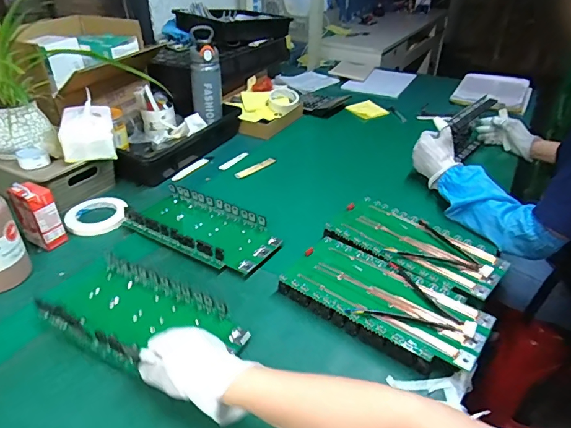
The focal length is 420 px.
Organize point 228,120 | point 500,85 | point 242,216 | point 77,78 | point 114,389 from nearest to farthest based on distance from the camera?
point 114,389 < point 242,216 < point 77,78 < point 228,120 < point 500,85

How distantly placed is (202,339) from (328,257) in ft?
0.876

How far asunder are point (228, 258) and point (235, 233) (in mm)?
76

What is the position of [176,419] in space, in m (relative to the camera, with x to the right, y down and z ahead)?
(-0.124, 0.234, 0.476)

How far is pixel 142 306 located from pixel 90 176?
0.361 metres

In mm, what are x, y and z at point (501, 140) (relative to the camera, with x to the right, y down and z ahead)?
(557, -191, 1080)

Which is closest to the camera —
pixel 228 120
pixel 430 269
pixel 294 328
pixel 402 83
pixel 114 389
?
pixel 114 389

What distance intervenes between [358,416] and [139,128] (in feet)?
3.021

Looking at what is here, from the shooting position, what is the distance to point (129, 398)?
1.630ft

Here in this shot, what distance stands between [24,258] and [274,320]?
0.430m

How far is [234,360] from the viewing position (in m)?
0.463

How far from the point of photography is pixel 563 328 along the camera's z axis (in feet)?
2.925

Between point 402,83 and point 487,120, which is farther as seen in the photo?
point 402,83

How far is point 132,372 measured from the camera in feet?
1.680

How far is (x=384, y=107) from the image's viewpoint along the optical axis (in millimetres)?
1314

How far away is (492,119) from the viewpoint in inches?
42.43

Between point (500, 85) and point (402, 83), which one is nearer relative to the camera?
point (500, 85)

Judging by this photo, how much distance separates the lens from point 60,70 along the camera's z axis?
1.048 metres

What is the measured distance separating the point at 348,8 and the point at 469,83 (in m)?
0.882

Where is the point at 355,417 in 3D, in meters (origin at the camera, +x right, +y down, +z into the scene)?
(0.062, 0.182, 0.374)

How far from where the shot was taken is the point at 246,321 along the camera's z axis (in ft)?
1.918

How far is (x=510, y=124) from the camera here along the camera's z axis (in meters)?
1.037

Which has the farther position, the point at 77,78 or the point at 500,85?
the point at 500,85
